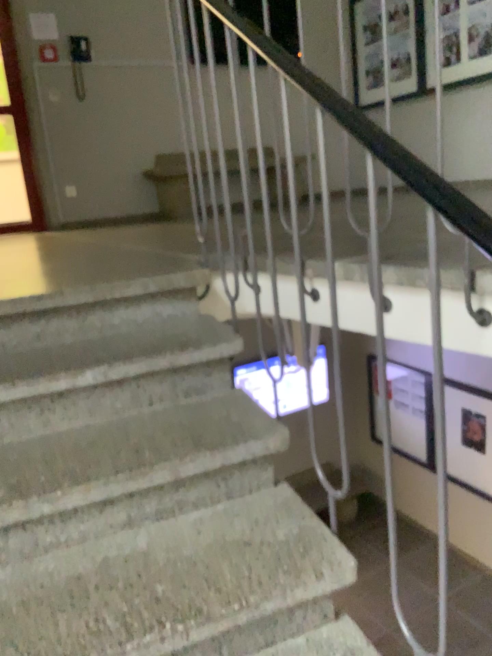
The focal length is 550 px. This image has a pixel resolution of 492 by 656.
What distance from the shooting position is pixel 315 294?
1.49 metres

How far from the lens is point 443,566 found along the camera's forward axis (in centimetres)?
87

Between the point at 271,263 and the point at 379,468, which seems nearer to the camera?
the point at 379,468

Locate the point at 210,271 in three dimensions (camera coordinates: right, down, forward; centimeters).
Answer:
(-11, -15, 175)

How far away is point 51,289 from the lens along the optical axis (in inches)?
71.0

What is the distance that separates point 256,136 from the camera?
124 centimetres

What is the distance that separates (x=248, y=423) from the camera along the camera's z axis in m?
1.41

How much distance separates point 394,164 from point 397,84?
57 centimetres

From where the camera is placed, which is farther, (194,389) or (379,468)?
(194,389)

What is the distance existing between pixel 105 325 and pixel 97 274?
1.16 ft

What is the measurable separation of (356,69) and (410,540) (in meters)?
1.09

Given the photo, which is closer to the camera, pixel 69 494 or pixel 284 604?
pixel 284 604

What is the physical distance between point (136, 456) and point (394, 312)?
72cm

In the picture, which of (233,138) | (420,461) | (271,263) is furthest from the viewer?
(271,263)

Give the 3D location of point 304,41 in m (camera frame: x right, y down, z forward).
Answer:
(0.16, -0.76, 1.52)

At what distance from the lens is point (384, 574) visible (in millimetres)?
1150

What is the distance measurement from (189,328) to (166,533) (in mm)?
619

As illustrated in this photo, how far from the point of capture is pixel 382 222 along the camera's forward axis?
2.12 metres

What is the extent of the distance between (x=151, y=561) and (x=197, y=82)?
4.15 feet

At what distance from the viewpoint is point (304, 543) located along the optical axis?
1153 mm

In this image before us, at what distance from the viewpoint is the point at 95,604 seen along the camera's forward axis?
3.44ft

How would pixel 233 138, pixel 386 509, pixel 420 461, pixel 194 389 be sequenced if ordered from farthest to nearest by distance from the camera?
pixel 194 389 → pixel 233 138 → pixel 386 509 → pixel 420 461

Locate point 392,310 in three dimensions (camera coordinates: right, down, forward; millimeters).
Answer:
(373, -27, 1406)
